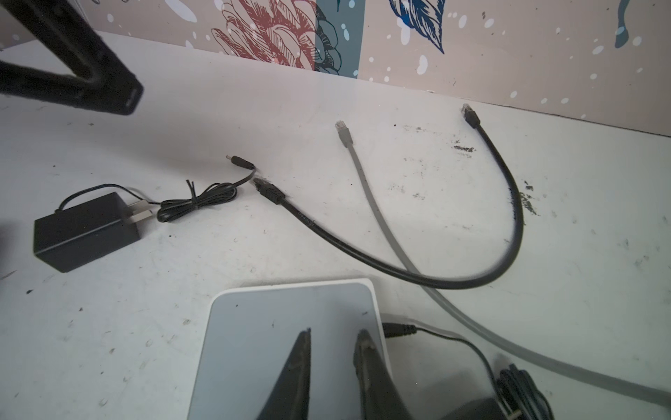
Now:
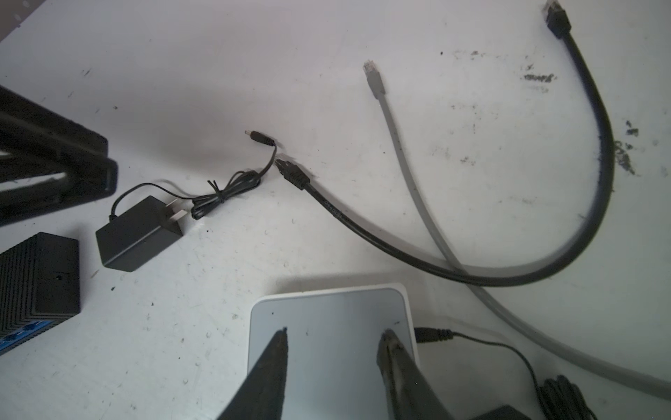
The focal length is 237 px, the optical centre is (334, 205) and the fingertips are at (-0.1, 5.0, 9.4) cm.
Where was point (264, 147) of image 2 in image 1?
[242, 170]
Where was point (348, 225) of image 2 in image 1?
[320, 234]
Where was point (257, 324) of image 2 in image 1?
[218, 318]
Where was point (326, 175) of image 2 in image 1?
[299, 197]
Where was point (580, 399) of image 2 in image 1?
[532, 385]
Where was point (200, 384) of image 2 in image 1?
[125, 404]
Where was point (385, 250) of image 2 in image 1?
[354, 256]
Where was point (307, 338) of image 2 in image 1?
[273, 329]
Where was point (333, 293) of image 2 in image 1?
[303, 286]
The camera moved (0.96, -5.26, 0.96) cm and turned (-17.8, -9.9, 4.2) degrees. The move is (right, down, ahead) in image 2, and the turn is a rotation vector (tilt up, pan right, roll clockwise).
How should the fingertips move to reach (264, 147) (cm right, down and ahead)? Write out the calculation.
Same point in image 1: (242, 170)
Lens distortion: small
With the camera's turn undone = (242, 170) rotated by (17.8, 9.9, -4.2) degrees = (275, 99)
Shift in y = 99 - 147 = -48 px
Pixels from centre = 99 - 205 = -106 px
Depth = (focal length * move down - pixels from centre * move ahead) / shift = (237 * (-5.26) - (-106) * 0.96) / (-48) = (-1246.62 - (-101.76)) / (-48) = -1144.86 / (-48) = 23.9 cm
Right of the camera ≈ -7.1 cm
Down from the camera ≈ -5.5 cm
From the fingertips = (right, down, depth) - fingertips = (-7.1, -5.5, 23.9) - (-0.1, 5.0, 9.4) = (-7.0, -10.5, 14.5) cm
Would closing now pinch that exact spot? no
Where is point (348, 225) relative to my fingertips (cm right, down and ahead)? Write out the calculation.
Same point in image 1: (320, 234)
Lens distortion: small
With the camera's turn undone = (320, 234) rotated by (17.8, 9.9, -4.2) degrees = (361, 159)
Shift in y = 159 - 225 = -66 px
Pixels from centre = 159 - 205 = -46 px
Depth = (focal length * move down - pixels from centre * move ahead) / shift = (237 * (-5.26) - (-46) * 0.96) / (-66) = (-1246.62 - (-44.16)) / (-66) = -1202.46 / (-66) = 18.2 cm
Right of the camera = (x - centre x) * depth / focal length = (348 - 334) * 18.2 / 237 = 1.1 cm
Down from the camera = (y - centre y) * depth / focal length = (225 - 205) * 18.2 / 237 = 1.5 cm
From the fingertips = (right, down, depth) - fingertips = (1.1, 1.5, 18.2) - (-0.1, 5.0, 9.4) = (1.2, -3.5, 8.8) cm
Would closing now pinch that exact spot? no
